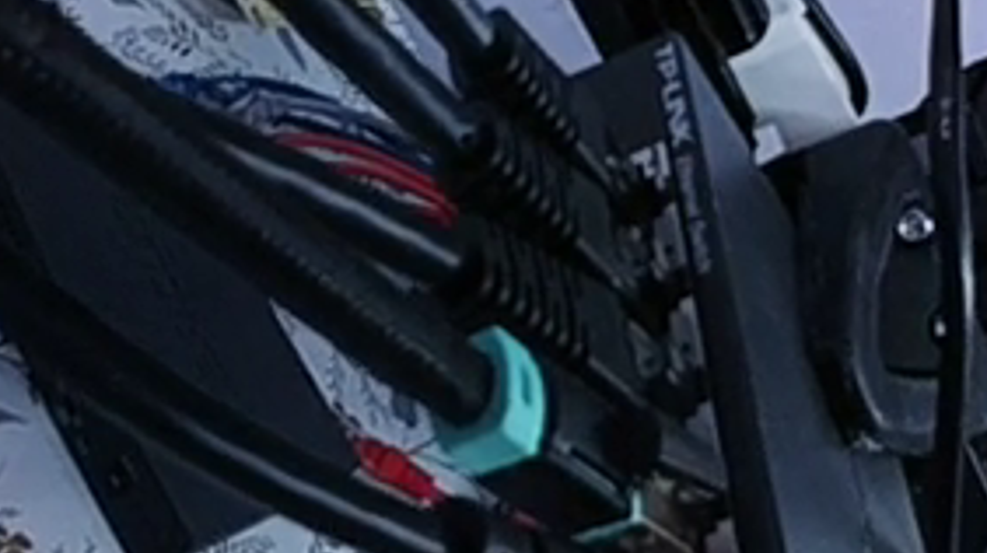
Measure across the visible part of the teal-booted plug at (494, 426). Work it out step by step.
Real span ≈ 1.1 cm
Endpoints: (475, 473), (526, 350)
Apparent span = √((526 − 475)² + (473 − 350)²) = 133 px
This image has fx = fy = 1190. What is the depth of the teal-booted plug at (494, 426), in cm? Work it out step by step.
Depth = focal length × real span / apparent span = 1190 × 1.1 / 133 = 9.8 cm
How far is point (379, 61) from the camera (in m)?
0.105
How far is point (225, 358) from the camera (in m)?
0.374
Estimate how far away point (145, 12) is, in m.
0.498
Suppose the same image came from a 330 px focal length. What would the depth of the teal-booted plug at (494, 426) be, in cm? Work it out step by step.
Depth = focal length × real span / apparent span = 330 × 1.1 / 133 = 2.7 cm
